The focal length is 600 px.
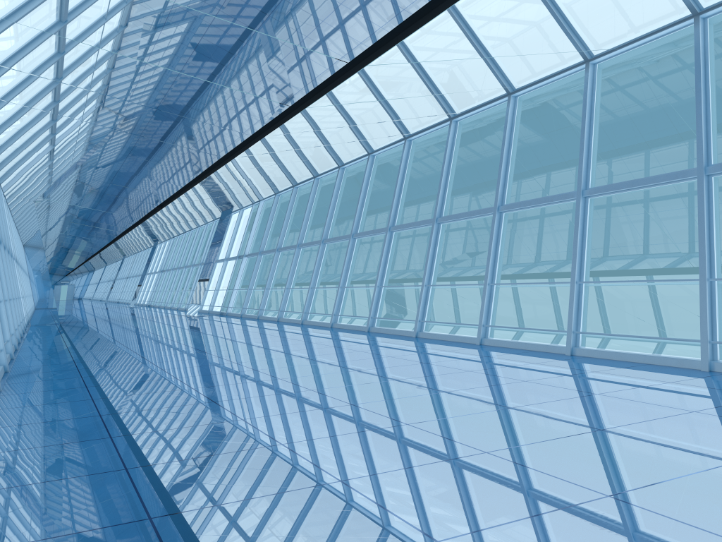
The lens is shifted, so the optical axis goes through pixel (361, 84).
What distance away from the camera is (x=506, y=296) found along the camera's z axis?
145 feet

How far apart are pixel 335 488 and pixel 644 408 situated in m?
2.93

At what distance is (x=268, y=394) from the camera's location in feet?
19.8

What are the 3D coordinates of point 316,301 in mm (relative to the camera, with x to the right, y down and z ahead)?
(-2531, 12445, 34285)

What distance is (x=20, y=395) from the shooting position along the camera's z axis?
6498 millimetres

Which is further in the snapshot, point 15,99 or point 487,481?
point 15,99

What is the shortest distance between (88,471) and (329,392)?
281 centimetres

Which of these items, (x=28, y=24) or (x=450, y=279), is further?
(x=450, y=279)

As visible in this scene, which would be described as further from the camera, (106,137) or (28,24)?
(106,137)

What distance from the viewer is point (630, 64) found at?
57528mm

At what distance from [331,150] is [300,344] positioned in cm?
466

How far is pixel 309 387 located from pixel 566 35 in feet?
17.5

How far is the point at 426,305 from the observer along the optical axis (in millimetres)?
11774

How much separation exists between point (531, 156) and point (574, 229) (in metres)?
43.5

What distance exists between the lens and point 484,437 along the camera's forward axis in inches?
162

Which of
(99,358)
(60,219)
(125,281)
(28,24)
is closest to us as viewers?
(28,24)

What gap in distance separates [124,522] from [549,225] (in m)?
49.8

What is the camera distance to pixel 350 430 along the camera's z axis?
4.42 m

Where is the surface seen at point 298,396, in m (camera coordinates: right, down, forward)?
(-0.61, 3.05, 5.83)

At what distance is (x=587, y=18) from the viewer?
7.34 m

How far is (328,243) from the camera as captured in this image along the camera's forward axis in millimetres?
17375

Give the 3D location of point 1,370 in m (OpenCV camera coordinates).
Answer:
(-4.81, 3.82, 7.97)

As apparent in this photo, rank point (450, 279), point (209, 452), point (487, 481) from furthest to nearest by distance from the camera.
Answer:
point (450, 279) → point (209, 452) → point (487, 481)
